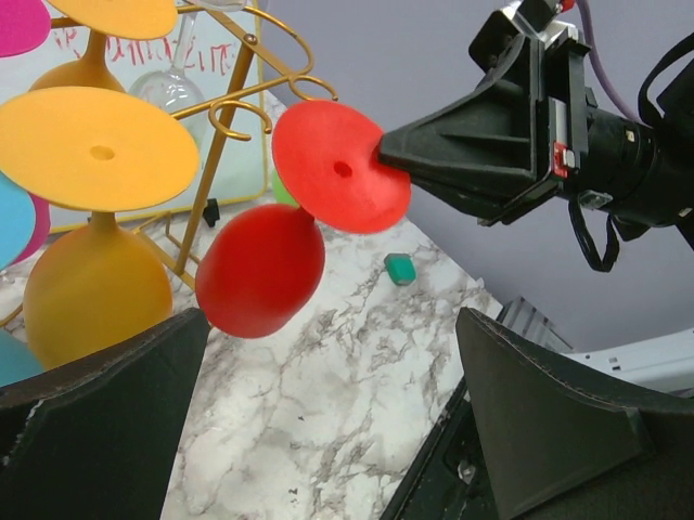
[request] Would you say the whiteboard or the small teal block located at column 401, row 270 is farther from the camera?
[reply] small teal block
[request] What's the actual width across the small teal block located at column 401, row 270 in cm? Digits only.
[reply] 4.8
